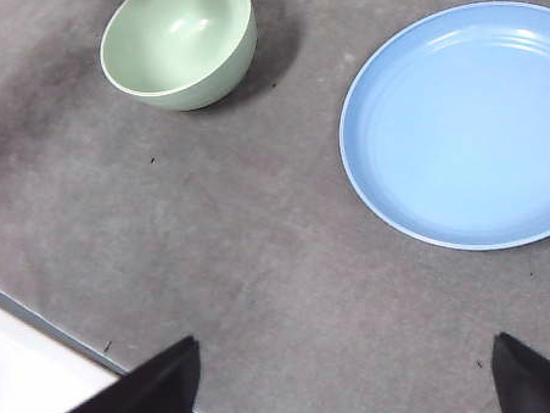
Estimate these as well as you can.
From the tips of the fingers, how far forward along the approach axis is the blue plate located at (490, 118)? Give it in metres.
Roughly 0.296 m

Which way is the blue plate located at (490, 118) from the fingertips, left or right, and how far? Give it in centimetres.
Right by 10.6 cm

